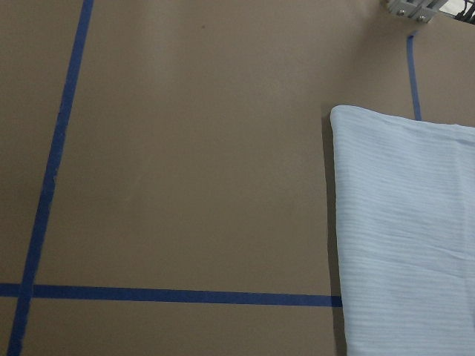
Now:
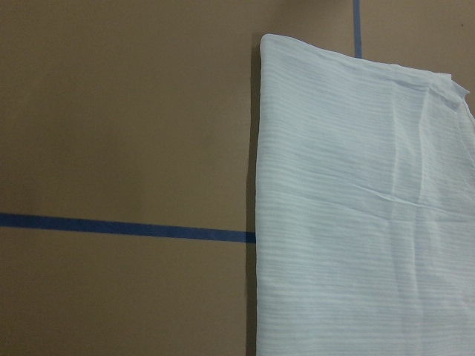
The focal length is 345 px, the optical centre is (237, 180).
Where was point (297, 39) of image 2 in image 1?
[363, 108]
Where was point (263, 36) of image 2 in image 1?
[333, 108]
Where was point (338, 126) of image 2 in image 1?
[408, 188]
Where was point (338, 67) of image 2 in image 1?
[403, 131]
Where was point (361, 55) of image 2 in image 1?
[420, 117]
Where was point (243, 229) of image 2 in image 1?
[329, 294]
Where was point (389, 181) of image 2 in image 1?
[461, 239]
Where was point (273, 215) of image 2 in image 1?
[357, 280]
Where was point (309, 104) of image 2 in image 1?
[380, 169]
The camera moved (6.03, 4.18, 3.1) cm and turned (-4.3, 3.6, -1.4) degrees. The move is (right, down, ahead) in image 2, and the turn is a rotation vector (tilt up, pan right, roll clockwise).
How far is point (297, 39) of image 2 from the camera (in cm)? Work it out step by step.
In image 1: (363, 108)
Lens distortion: small
Without the rotation = (363, 108) rotated by (4.3, -3.6, 1.4) degrees = (343, 85)
Parallax in x = 343 - 297 = 46 px
Pixels from centre = 343 - 237 = 106 px
Depth = (focal length · move right - pixels from centre · move ahead) / parallax = (345 · 6.03 - 106 · 3.1) / 46 = (2080.35 - 328.6) / 46 = 1751.75 / 46 = 38.1 cm
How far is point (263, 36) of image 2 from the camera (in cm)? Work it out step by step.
In image 1: (333, 108)
Lens distortion: small
Without the rotation = (333, 108) rotated by (4.3, -3.6, 1.4) degrees = (314, 84)
Parallax in x = 314 - 263 = 51 px
Pixels from centre = 314 - 237 = 77 px
Depth = (focal length · move right - pixels from centre · move ahead) / parallax = (345 · 6.03 - 77 · 3.1) / 51 = (2080.35 - 238.7) / 51 = 1841.65 / 51 = 36.1 cm
